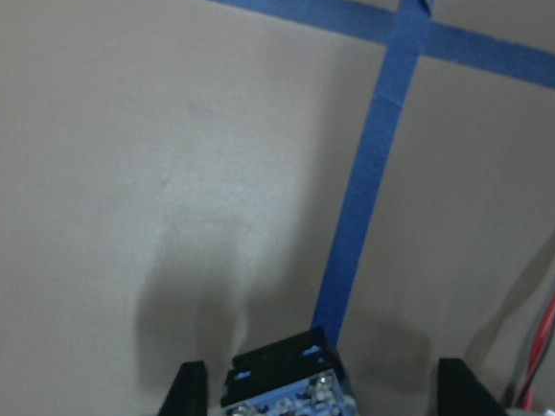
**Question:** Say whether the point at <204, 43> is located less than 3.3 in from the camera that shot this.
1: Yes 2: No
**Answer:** 2

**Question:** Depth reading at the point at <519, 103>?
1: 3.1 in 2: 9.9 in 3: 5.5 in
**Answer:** 3

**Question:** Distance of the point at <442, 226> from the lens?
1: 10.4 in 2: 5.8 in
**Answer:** 2

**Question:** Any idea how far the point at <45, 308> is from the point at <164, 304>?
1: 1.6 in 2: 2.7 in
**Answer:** 1

